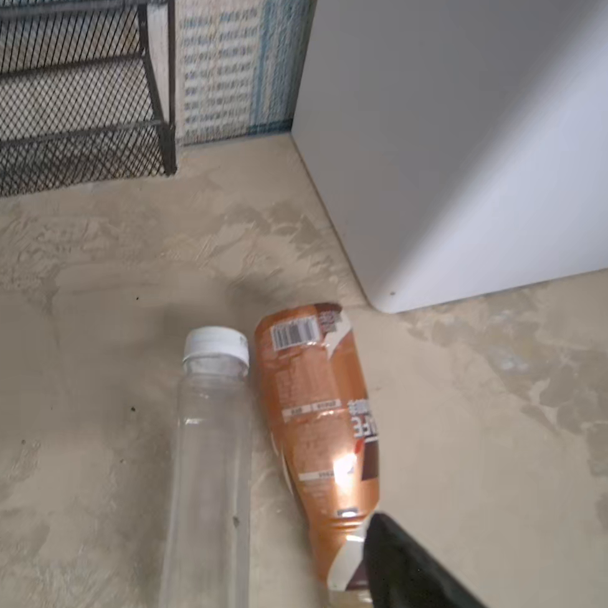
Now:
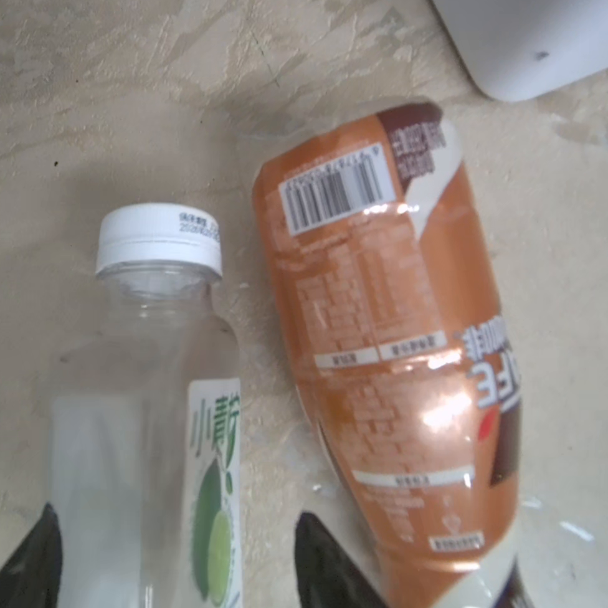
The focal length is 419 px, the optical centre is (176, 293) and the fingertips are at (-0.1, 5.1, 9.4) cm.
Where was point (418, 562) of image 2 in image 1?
[329, 525]
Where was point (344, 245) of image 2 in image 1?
[298, 357]
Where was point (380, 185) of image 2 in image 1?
[314, 333]
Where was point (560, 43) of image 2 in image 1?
[400, 288]
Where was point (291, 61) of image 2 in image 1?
[275, 271]
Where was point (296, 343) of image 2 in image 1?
[273, 405]
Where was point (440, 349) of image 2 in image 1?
[338, 407]
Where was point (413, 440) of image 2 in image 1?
[327, 450]
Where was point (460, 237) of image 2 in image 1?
[348, 361]
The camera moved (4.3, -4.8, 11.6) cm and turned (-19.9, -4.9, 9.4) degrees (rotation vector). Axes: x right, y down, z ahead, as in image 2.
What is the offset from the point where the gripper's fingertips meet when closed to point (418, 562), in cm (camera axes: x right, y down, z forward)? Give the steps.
Match in image 1: (329, 525)
Lens distortion: small
With the camera's turn undone = (329, 525) rotated by (19.9, 4.9, -9.4) degrees = (374, 338)
Shift in y = 338 − 562 = -224 px
Pixels from centre = 338 − 293 = 45 px
Depth = (focal length × move down − pixels from centre × move ahead) / shift = (419 × (-4.8) − 45 × 11.6) / (-224) = (-2011.2 − 522) / (-224) = -2533.2 / (-224) = 11.3 cm
Right of the camera ≈ 6.6 cm
Down from the camera ≈ 6.8 cm
Offset = (right, down, depth) − fingertips = (6.6, 6.8, 11.3) − (-0.1, 5.1, 9.4) = (6.7, 1.7, 1.9) cm
Between the fingers? no
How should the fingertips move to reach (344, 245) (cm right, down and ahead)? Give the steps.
Match in image 1: (298, 357)
Lens distortion: small, but non-square pixels can throw off triangulation
Estimated depth ≈ 10.4 cm
Right of the camera = (x − centre x) × depth / focal length = (344 − 176) × 10.4 / 419 = 4.2 cm
Down from the camera = (y − centre y) × depth / focal length = (245 − 293) × 10.4 / 419 = -1.2 cm
Offset = (right, down, depth) − fingertips = (4.2, -1.2, 10.4) − (-0.1, 5.1, 9.4) = (4.3, -6.3, 1.0) cm
Between the fingers? no
